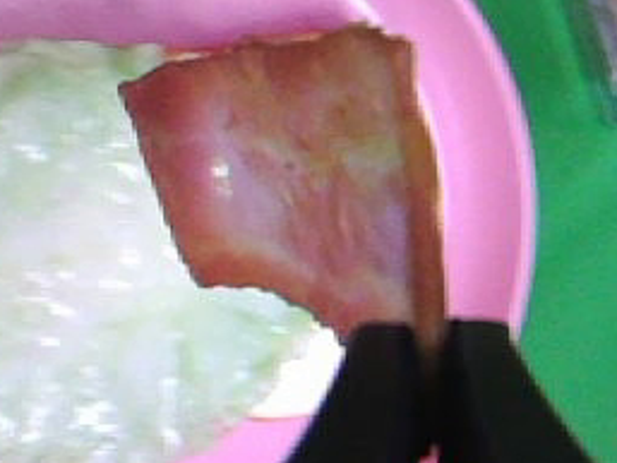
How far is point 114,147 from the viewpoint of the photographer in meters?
0.30

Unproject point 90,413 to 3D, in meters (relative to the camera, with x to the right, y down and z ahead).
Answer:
(-0.053, 0.044, 0.307)

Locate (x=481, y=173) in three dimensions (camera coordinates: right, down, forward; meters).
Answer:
(0.050, -0.016, 0.342)

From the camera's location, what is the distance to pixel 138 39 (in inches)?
12.32

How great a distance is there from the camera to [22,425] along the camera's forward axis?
0.30 metres

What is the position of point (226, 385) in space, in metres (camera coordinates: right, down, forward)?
(-0.021, 0.040, 0.319)

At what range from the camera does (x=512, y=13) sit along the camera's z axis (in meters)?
0.36

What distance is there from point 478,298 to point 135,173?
4.34 inches

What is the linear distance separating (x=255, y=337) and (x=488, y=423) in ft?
0.74

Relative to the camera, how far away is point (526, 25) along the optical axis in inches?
14.39

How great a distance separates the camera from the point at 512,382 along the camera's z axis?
10.3cm

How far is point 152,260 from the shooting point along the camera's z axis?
30.4 centimetres

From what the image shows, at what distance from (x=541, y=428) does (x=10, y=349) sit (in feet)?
0.72

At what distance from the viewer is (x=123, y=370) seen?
307 millimetres

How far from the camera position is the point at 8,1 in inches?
11.67

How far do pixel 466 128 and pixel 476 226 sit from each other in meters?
0.03

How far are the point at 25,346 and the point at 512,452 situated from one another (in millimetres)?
223
